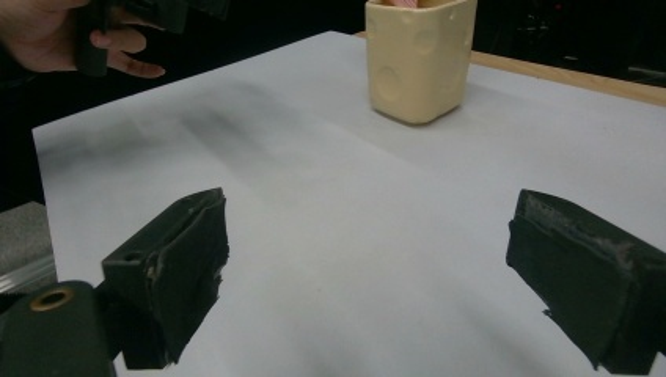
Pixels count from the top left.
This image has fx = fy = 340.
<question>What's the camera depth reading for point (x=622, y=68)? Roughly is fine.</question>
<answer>1394 mm</answer>
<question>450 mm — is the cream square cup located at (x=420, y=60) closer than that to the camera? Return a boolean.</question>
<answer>True</answer>
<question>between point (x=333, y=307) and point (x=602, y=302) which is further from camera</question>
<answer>Point (x=333, y=307)</answer>
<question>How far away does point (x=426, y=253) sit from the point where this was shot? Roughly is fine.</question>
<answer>220 mm</answer>
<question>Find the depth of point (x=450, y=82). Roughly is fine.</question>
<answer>326 mm</answer>
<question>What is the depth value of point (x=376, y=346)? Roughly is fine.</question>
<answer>177 mm</answer>
